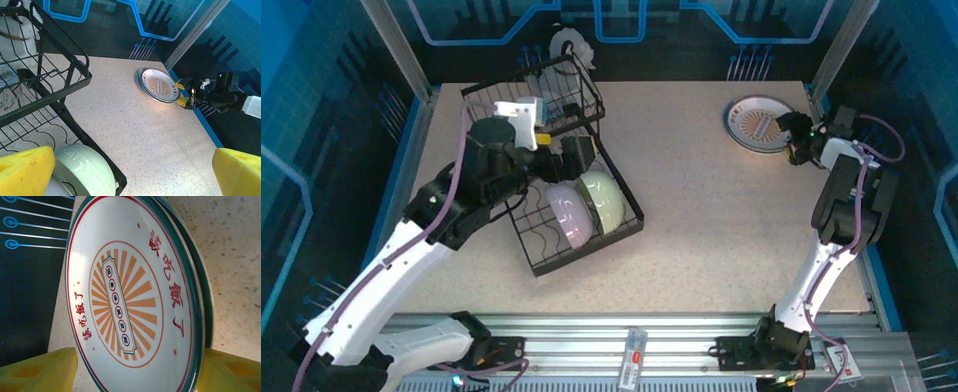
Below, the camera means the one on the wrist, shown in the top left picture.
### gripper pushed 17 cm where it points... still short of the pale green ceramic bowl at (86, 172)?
no

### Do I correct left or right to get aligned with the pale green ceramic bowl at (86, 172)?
left

